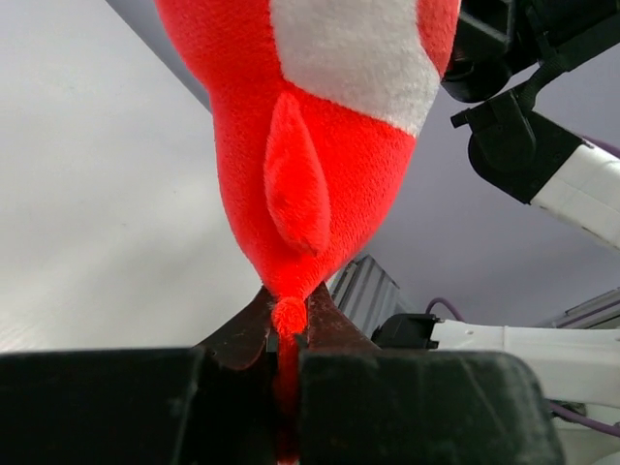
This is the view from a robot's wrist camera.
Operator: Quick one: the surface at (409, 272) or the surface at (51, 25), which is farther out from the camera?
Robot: surface at (409, 272)
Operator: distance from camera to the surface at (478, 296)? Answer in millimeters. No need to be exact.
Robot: 679
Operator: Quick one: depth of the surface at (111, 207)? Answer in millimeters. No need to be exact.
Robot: 400
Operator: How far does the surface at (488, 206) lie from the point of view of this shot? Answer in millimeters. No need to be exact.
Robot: 601
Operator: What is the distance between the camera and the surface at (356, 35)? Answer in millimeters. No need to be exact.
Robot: 100
